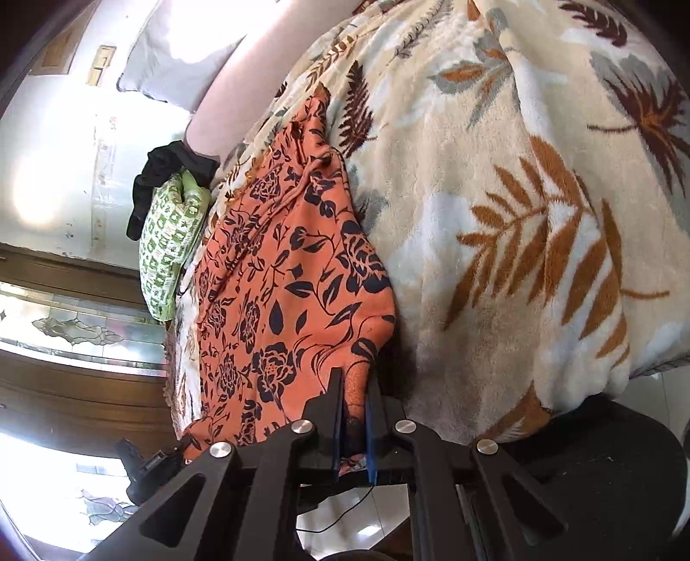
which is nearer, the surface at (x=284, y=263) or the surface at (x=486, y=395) surface at (x=486, y=395)
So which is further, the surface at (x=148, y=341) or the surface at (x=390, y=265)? surface at (x=148, y=341)
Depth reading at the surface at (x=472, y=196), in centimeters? 15.4
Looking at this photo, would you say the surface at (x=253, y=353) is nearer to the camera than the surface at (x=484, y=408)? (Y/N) N
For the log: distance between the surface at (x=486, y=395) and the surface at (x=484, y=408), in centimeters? 1.0
